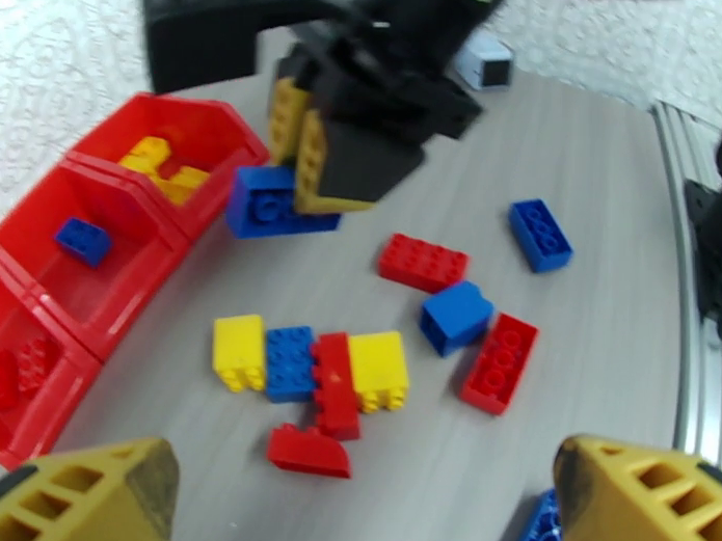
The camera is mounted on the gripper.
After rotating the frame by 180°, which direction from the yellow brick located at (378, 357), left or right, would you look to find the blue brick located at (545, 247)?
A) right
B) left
B
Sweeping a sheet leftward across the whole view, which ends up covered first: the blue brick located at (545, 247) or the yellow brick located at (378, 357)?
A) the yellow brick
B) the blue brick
B
